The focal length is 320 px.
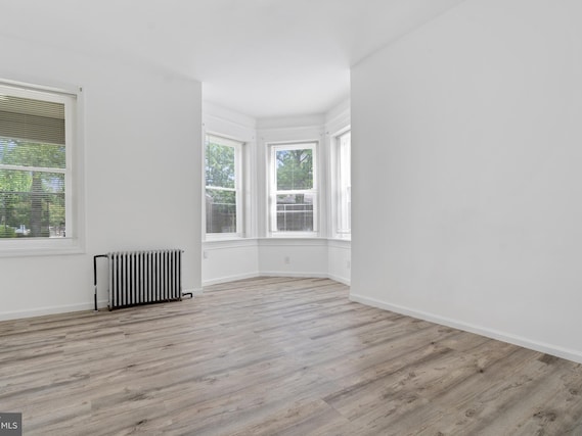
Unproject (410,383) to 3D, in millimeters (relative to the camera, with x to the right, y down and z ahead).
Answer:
(715, 994, 1946)

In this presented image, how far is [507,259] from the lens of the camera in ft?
8.62

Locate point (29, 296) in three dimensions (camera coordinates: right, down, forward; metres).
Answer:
(-2.76, 0.83, 3.25)

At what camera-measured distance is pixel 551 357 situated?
7.70 ft

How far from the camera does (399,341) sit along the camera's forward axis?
2.65 meters

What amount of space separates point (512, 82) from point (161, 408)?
3332mm

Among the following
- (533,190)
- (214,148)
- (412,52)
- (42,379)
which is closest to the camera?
(42,379)

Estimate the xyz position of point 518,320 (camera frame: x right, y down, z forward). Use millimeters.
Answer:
(1775, 802, 2577)

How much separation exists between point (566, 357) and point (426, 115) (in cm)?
227

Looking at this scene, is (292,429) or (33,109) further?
(33,109)

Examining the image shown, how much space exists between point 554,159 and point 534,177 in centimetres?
16

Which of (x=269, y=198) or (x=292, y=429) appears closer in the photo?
(x=292, y=429)

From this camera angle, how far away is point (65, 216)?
3.55m

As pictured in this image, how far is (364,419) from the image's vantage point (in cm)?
159

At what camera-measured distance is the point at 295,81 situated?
14.3ft

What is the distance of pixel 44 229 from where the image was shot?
11.3ft

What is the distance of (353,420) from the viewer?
1580 millimetres

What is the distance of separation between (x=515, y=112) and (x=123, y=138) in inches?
156

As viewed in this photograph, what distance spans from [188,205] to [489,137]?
11.2 ft

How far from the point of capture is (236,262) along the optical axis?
5.47 m

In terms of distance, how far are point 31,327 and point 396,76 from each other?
4492 millimetres

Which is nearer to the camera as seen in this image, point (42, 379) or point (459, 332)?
point (42, 379)

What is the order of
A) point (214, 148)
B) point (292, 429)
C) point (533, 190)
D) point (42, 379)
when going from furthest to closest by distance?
point (214, 148), point (533, 190), point (42, 379), point (292, 429)
